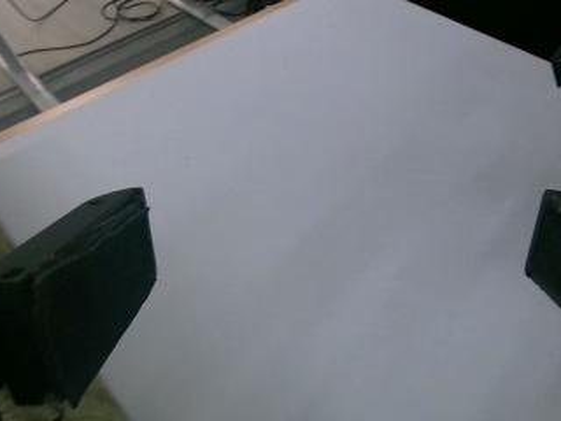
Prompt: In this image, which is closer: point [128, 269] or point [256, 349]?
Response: point [128, 269]

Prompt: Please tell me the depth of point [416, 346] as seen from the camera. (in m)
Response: about 0.225 meters

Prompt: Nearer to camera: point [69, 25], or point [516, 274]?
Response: point [516, 274]

